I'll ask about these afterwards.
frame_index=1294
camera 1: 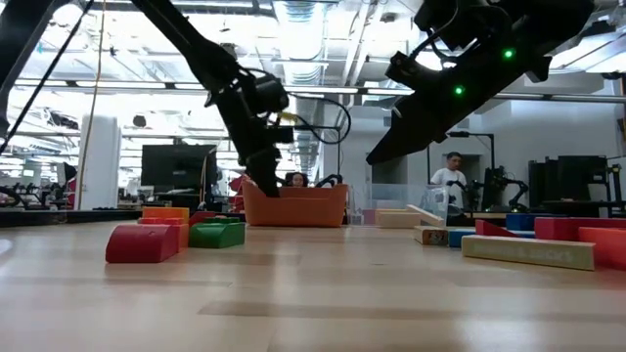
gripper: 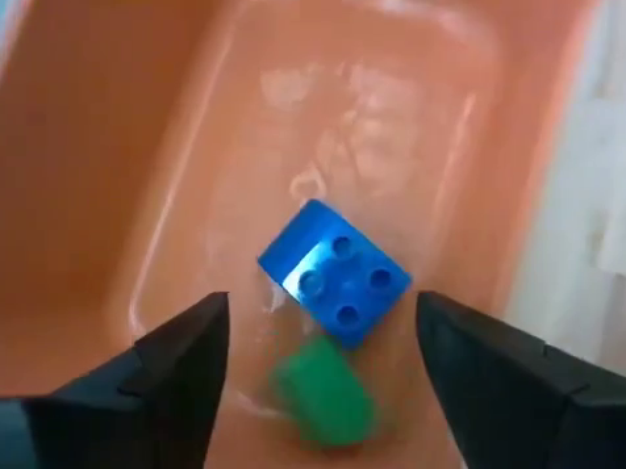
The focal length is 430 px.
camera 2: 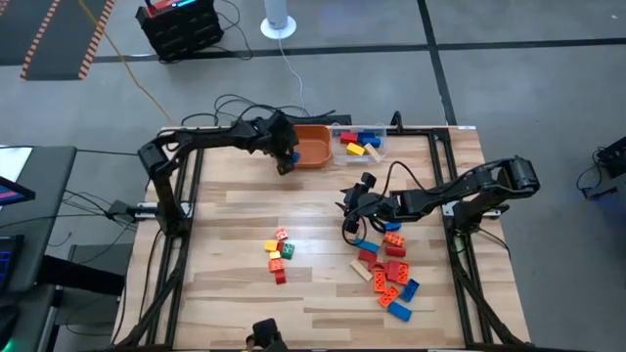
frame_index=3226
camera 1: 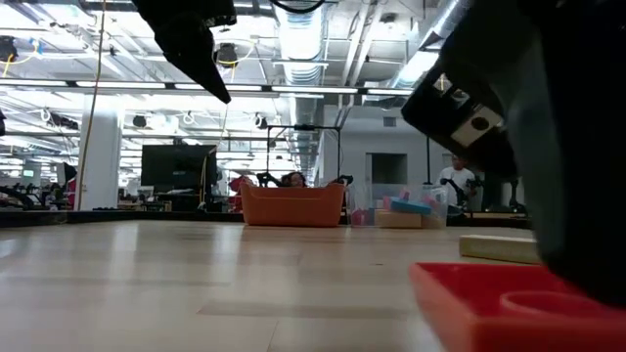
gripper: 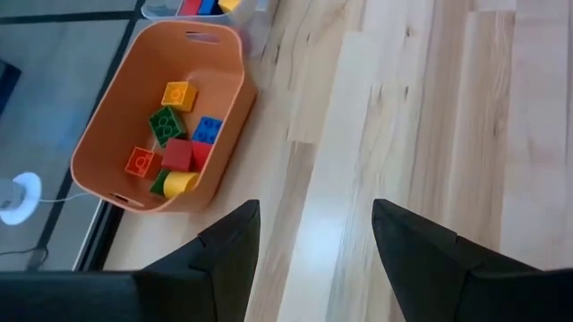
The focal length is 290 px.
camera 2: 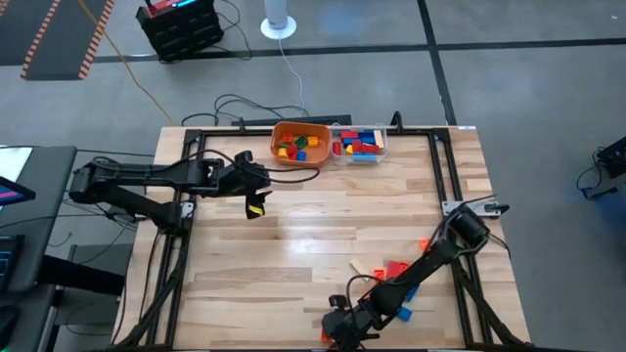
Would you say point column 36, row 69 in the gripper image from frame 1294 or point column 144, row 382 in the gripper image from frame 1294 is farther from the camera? Point column 36, row 69 in the gripper image from frame 1294.
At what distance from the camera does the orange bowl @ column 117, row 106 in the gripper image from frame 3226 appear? 33.0 cm.
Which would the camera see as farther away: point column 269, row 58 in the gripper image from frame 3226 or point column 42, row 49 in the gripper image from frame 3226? Point column 42, row 49 in the gripper image from frame 3226.
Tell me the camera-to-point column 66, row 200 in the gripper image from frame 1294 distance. 13.2 cm.
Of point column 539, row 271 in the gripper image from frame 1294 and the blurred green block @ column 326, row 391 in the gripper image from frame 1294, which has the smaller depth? The blurred green block @ column 326, row 391 in the gripper image from frame 1294.
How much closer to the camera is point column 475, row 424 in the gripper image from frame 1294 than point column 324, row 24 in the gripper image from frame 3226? 28.1 cm.
